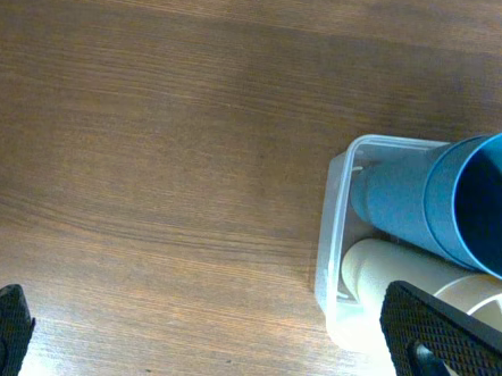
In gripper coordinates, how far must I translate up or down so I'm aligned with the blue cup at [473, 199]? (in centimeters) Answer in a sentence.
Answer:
You'd move 7 cm down.
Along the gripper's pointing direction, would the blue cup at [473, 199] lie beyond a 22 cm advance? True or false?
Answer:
False
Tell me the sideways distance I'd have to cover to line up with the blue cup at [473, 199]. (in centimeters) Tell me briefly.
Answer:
Looks like 20 cm right.
